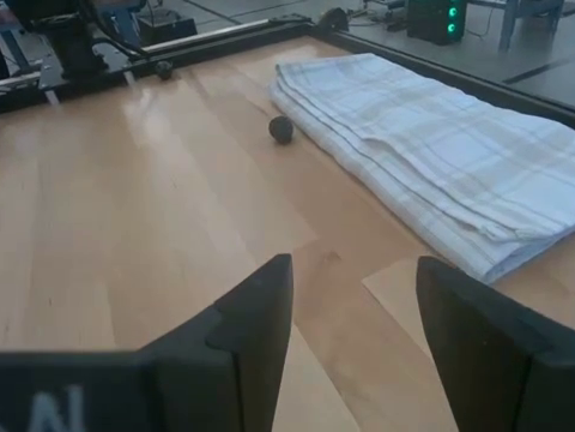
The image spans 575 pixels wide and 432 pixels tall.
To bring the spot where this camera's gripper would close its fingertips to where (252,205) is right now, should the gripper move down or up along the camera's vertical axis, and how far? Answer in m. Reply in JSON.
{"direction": "up", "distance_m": 0.026}

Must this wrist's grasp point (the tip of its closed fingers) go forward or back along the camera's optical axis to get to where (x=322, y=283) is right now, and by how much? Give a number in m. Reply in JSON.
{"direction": "forward", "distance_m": 0.133}

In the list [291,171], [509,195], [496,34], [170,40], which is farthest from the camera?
[496,34]

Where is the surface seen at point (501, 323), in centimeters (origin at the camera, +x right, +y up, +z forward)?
(3.7, -1.9, 6.5)

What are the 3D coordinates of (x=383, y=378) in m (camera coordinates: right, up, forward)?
(0.048, -0.080, 0.187)

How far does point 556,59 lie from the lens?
276.1 cm

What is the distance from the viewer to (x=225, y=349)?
0.061 m

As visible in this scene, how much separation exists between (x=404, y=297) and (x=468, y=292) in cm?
15.1

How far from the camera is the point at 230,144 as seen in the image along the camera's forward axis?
0.407 m

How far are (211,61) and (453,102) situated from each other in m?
0.437

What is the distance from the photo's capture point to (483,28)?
334.1 cm

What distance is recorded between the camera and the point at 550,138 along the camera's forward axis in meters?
0.285

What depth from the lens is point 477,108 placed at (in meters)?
0.344

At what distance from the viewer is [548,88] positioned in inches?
95.31

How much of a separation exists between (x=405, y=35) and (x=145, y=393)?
4.038m

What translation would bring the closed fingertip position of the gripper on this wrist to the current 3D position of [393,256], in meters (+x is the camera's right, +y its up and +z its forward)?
(0.050, -0.008, 0.141)

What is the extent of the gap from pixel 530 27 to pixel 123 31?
11.387 feet

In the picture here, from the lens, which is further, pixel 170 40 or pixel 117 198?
pixel 170 40

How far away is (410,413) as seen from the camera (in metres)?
0.173

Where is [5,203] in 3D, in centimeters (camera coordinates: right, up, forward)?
(-26.0, 1.2, 37.9)

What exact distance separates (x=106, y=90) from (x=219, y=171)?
34.9 cm

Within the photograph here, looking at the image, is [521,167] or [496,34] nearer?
[521,167]

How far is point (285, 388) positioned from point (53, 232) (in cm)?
24.5

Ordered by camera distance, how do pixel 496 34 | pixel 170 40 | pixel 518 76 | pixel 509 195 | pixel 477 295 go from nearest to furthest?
pixel 477 295 → pixel 509 195 → pixel 170 40 → pixel 518 76 → pixel 496 34

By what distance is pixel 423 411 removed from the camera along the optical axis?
17.2 centimetres

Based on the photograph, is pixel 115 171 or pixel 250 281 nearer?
pixel 250 281

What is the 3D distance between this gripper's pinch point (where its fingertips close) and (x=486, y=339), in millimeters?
44
